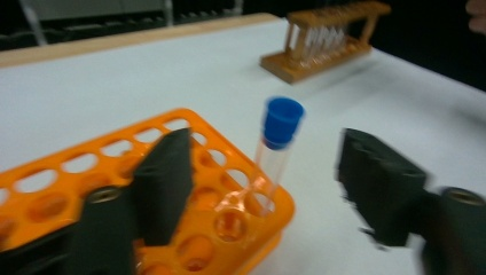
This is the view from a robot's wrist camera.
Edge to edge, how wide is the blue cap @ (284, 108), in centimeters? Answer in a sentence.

The real-world width of the blue cap @ (284, 108) is close to 1.3 cm.

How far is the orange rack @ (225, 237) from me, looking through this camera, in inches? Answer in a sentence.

The distance from the camera to the orange rack @ (225, 237) is 5.1 in.

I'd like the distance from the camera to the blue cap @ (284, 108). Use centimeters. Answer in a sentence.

The blue cap @ (284, 108) has a depth from the camera of 10.5 cm.

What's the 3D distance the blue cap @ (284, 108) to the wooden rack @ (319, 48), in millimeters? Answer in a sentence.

Measured in 3D, the distance from the blue cap @ (284, 108) to the wooden rack @ (319, 48) is 315 mm.

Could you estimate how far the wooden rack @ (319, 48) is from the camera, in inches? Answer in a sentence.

The wooden rack @ (319, 48) is at a depth of 14.9 in.

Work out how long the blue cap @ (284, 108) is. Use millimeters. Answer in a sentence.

The span of the blue cap @ (284, 108) along its longest direction is 22 mm.

